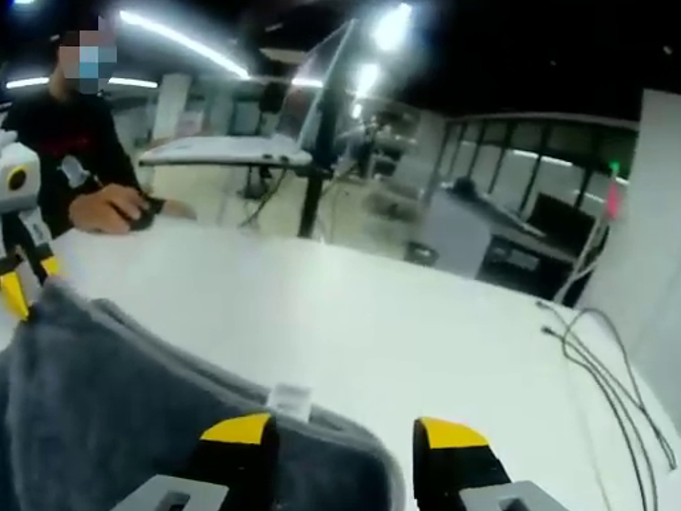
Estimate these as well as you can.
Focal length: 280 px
(1) Does the surface at column 178, row 147 appear closer to the camera than the surface at column 530, row 147 in this picture? True or false?
Solution: true
(2) Does the surface at column 438, row 373 appear closer to the camera than the surface at column 337, row 447 in this picture? True or false?
Solution: false
(3) Does the surface at column 437, row 191 appear closer to the camera than the surface at column 483, row 389 in this picture? True or false?
Solution: false
(4) depth from camera for the surface at column 201, row 392
Reply in plain English.
Solution: Measured from the camera, the surface at column 201, row 392 is 14.8 cm away.
(5) How far from the surface at column 437, row 191 is the surface at column 337, row 447? Reply in plain English.
Solution: As the crow flies, the surface at column 337, row 447 to the surface at column 437, row 191 is 254.4 cm.
(6) What's the length of the vector from the surface at column 201, row 392 to the surface at column 483, row 389? Reply in plain English.
Solution: From the surface at column 201, row 392 to the surface at column 483, row 389 it is 25.3 cm.
(7) Determine the distance from the surface at column 438, row 373 to the surface at column 530, row 147. Reply in plain English.
Solution: The surface at column 438, row 373 and the surface at column 530, row 147 sit about 457.2 cm from each other.
